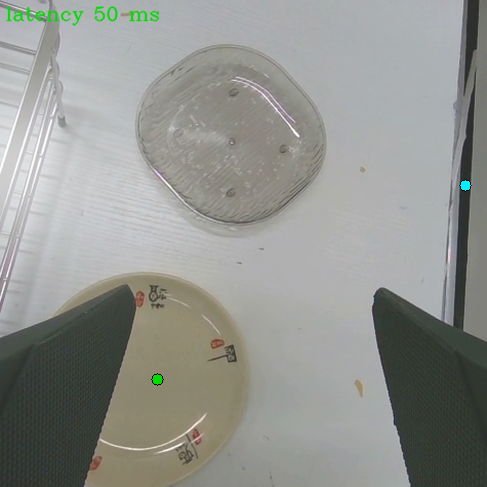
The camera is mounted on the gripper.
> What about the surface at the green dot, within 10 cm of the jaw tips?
No.
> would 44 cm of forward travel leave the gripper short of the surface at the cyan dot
No.
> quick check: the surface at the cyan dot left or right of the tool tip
Right.
